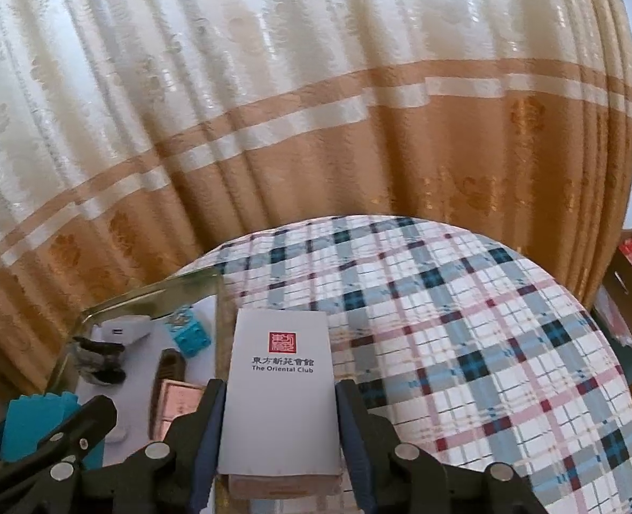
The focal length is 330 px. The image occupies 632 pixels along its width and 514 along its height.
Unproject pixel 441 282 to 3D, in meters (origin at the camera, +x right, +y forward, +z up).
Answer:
(0.123, 0.305, -0.022)

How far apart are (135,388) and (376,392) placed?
0.230 meters

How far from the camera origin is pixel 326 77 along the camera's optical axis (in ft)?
1.241

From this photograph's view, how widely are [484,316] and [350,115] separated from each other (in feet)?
0.949

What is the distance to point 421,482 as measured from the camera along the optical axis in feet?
0.198

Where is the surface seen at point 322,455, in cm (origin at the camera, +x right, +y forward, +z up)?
(0.3, 8.9, -6.1)

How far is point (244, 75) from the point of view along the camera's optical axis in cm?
38.9

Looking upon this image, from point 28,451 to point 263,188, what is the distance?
0.437m

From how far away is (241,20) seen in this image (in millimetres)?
349

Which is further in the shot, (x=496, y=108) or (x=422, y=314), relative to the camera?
(x=496, y=108)

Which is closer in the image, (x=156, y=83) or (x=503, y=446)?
(x=503, y=446)

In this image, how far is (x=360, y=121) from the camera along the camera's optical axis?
40.4cm

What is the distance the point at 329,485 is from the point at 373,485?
0.109 feet

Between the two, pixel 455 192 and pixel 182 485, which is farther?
pixel 455 192

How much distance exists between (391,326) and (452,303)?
2.41 inches

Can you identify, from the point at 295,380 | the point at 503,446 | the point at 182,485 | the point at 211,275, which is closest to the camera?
the point at 182,485

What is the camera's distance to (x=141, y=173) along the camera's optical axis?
460mm

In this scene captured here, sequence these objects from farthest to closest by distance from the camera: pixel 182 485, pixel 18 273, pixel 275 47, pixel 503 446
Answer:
1. pixel 18 273
2. pixel 275 47
3. pixel 503 446
4. pixel 182 485

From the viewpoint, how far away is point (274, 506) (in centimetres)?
16.9

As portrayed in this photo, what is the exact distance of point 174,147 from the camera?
0.453 meters

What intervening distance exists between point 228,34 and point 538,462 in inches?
20.93

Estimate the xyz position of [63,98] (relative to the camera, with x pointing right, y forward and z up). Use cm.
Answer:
(-40.8, 38.7, 29.2)

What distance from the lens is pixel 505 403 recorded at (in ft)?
0.614
